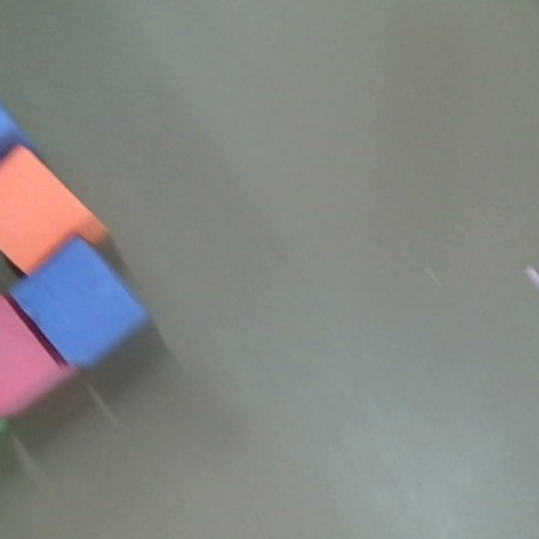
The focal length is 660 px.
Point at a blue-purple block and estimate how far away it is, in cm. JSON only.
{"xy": [76, 299], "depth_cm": 42.1}
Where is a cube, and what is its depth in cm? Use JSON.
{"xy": [21, 206], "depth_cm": 42.9}
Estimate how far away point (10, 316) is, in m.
0.419
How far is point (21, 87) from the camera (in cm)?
48.0
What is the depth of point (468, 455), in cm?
50.7
